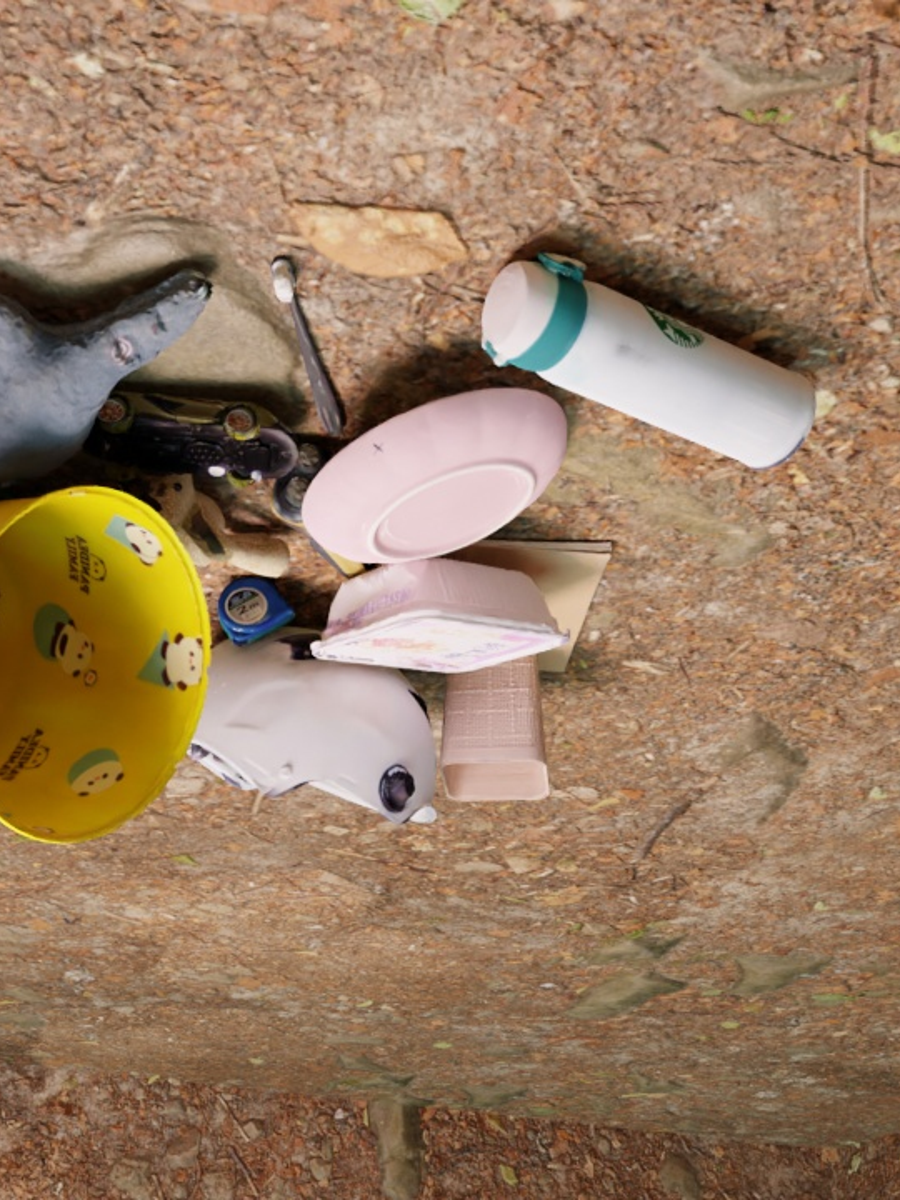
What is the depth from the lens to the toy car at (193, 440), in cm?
105.3
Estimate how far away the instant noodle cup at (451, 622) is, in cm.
118.6
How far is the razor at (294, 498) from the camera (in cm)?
113.8
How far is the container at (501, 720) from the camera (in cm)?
133.7
